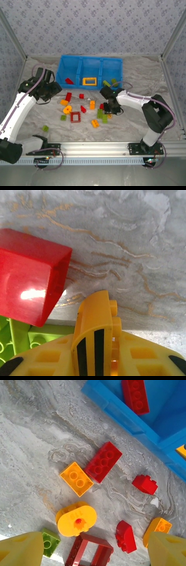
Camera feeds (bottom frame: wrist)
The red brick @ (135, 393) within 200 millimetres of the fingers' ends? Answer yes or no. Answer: no
